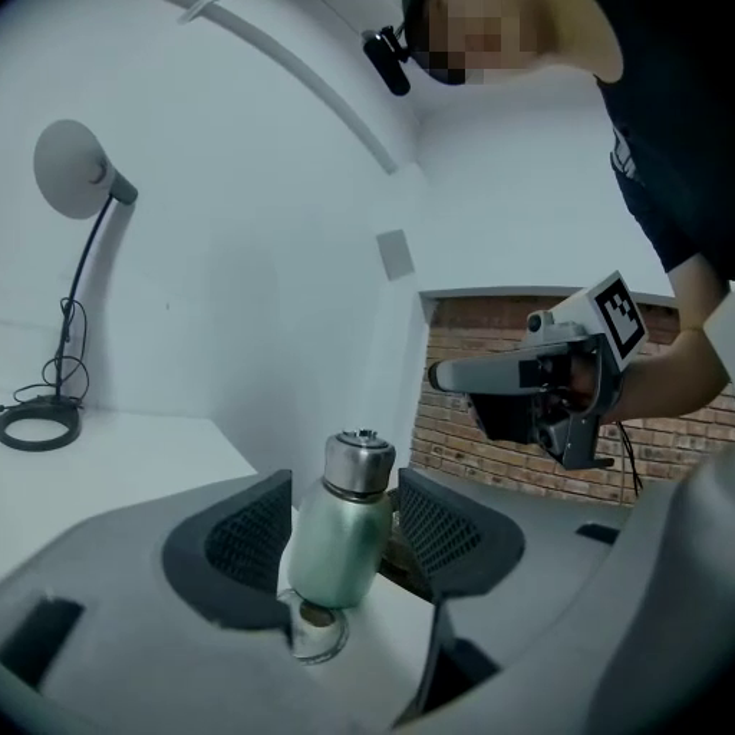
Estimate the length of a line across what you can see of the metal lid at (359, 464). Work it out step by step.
Real size ≈ 4.9 cm
Edge pixels: (325, 462), (393, 466)
Apparent size = √((393 - 325)² + (466 - 462)²) = 68 px
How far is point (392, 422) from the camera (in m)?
0.897
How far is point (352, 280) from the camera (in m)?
0.832
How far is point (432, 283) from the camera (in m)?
0.864
